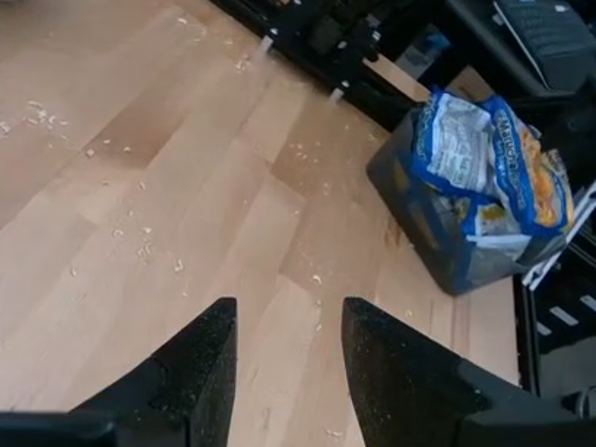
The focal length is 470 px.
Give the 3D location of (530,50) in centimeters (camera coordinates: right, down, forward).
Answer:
(38.6, -29.0, 84.2)

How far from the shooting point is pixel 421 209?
1.653ft

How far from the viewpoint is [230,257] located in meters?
0.381

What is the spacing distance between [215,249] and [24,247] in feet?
0.467

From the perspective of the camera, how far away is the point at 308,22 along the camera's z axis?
0.583m

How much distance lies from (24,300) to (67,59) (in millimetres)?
230

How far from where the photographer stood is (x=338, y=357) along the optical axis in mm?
389

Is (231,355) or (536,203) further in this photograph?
(536,203)

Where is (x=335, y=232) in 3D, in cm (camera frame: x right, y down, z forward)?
(3.4, 0.9, 46.7)

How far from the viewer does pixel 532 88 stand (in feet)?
2.672

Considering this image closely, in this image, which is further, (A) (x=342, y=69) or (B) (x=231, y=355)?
(A) (x=342, y=69)

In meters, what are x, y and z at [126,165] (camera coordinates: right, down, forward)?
(-0.140, -0.047, 0.372)

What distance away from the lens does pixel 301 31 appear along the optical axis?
585 millimetres

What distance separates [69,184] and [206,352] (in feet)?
1.005

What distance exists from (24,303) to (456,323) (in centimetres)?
40.0

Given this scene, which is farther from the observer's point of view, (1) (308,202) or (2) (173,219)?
(1) (308,202)

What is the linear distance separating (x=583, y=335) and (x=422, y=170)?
46.6 cm

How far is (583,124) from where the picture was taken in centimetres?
48.5

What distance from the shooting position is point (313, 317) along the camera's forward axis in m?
0.397

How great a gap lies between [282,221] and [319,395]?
156 mm

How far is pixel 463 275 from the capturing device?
494mm

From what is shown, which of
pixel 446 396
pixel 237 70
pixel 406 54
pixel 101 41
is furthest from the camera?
pixel 406 54

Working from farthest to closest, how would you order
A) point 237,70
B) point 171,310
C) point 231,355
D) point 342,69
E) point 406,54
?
point 406,54, point 342,69, point 237,70, point 171,310, point 231,355
